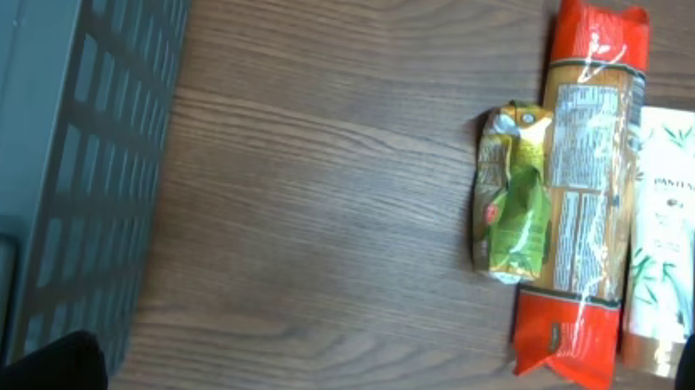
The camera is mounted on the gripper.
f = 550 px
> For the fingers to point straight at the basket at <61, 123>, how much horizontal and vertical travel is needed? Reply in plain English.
Along its own axes, the gripper should go toward the basket at <61, 123> by 10.5 cm left and 0.7 cm up.
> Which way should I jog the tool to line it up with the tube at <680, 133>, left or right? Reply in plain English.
From the hand's current position, the tube at <680, 133> is to the right.
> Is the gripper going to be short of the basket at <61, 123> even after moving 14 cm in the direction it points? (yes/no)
No.
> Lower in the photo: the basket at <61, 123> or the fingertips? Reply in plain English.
In the photo, the fingertips appear lower than the basket at <61, 123>.
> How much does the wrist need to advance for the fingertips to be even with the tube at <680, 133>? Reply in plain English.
Looking down the gripper's axis, the fingertips are behind the tube at <680, 133> by 34.0 cm.
